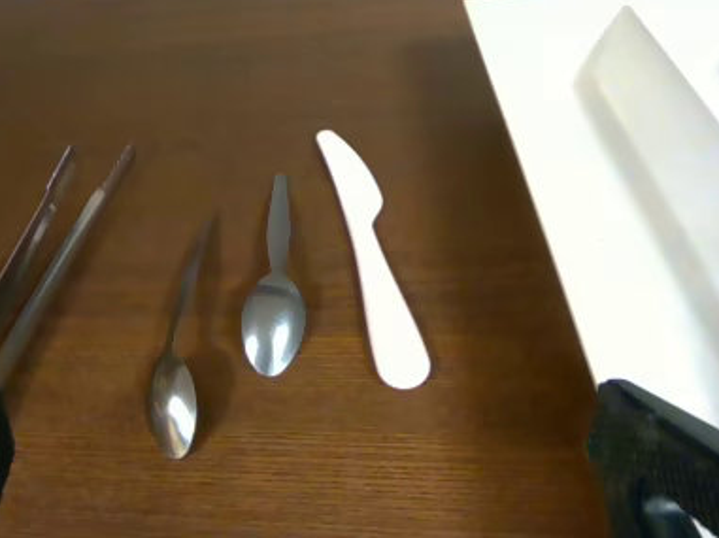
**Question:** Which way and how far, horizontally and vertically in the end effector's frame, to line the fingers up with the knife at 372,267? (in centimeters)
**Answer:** right 3.3, down 8.7

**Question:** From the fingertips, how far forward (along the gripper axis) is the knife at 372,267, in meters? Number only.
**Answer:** 0.182

